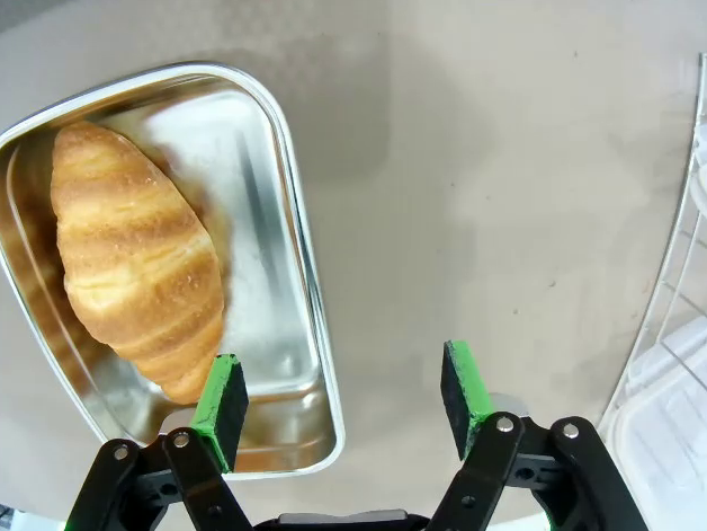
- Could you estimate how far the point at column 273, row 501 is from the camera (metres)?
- 0.294 metres
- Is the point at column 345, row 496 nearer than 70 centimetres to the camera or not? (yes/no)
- Yes
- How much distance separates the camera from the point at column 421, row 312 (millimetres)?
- 215 millimetres
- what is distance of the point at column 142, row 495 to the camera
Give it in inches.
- 3.3 inches
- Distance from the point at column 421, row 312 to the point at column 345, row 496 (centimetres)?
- 18.7 centimetres
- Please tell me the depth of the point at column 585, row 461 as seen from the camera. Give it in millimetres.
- 78 millimetres
